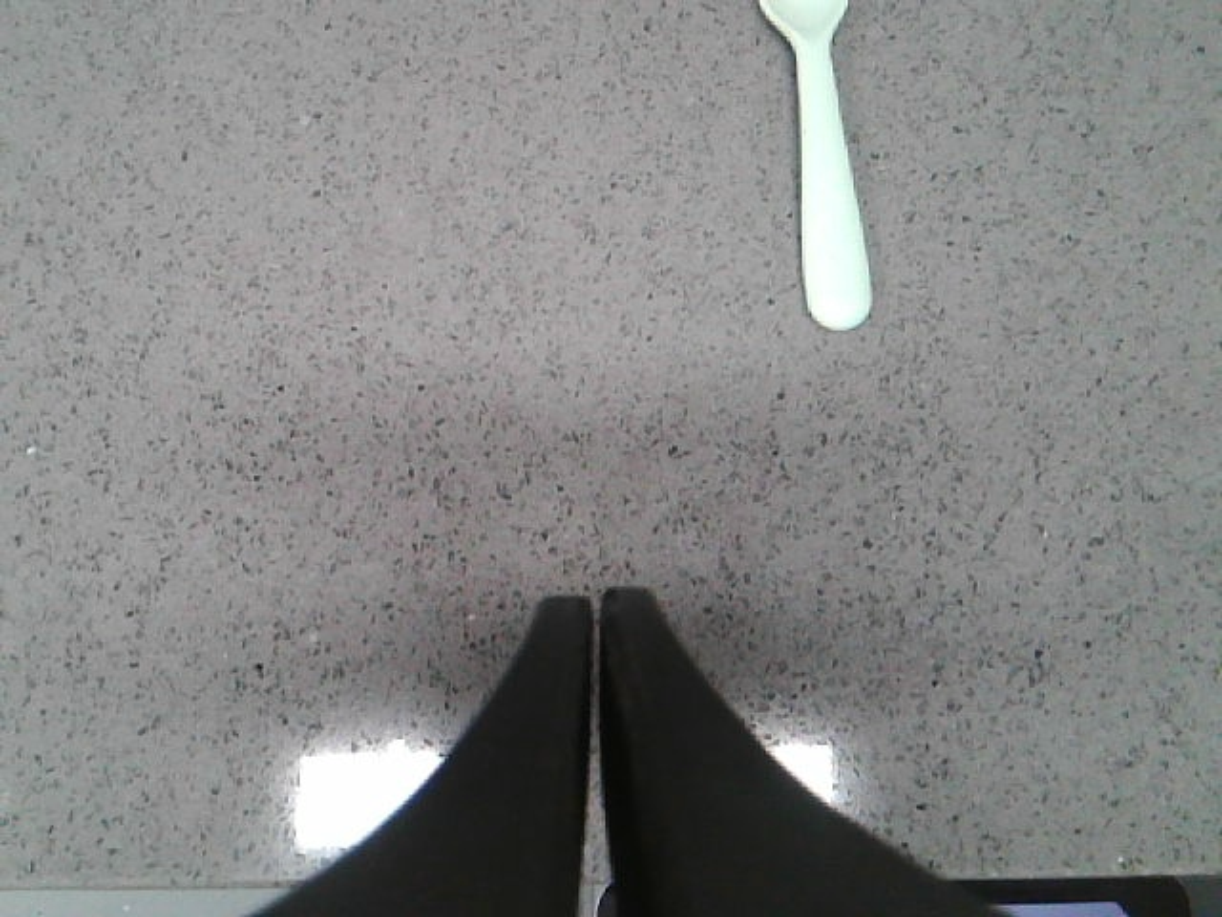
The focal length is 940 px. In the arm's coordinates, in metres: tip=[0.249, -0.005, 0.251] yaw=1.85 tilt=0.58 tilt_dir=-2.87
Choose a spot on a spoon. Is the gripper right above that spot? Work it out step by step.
Spoon: at (833, 243)
Where the gripper would land: (577, 625)
Offset right in the image ≈ 0.085 m
Offset up in the image ≈ 0.127 m
Image right, in the arm's axes = (cos(yaw), sin(yaw)) = (cos(1.85), sin(1.85)) = (-0.276, 0.961)
Image up, in the arm's axes = (-sin(yaw), cos(yaw)) = (-0.961, -0.276)
Move = offset right × image right + offset up × image up = 0.085 × (-0.276, 0.961) + 0.127 × (-0.961, -0.276) = (-0.146, 0.047) m
Goal = tip + move = (0.249, -0.005) + (-0.146, 0.047) = (0.103, 0.042) m
Distance to move = √((-0.146)² + 0.047²) = 0.153 m
Lined up (within 0.02 m)? 0.153 ≥ 0.02, so no
